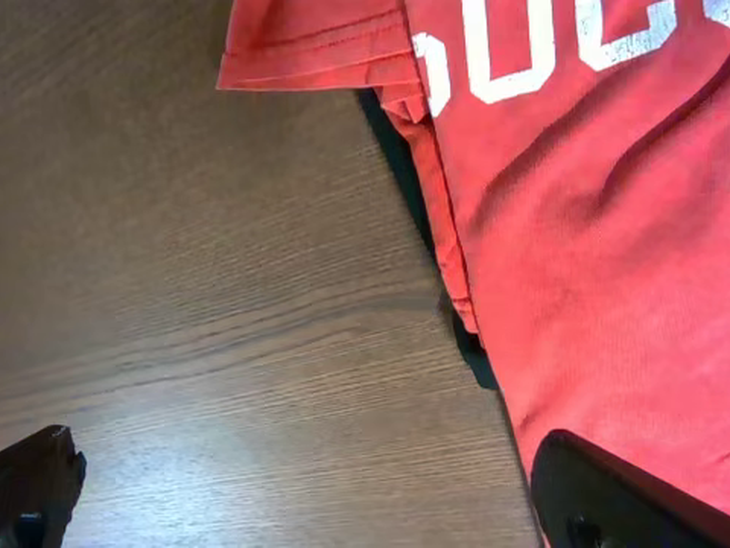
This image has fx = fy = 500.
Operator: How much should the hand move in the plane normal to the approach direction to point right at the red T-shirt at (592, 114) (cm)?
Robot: 9.6 centimetres to the right, 5.1 centimetres up
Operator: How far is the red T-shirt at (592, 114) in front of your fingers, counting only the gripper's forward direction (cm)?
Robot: around 10.2 centimetres
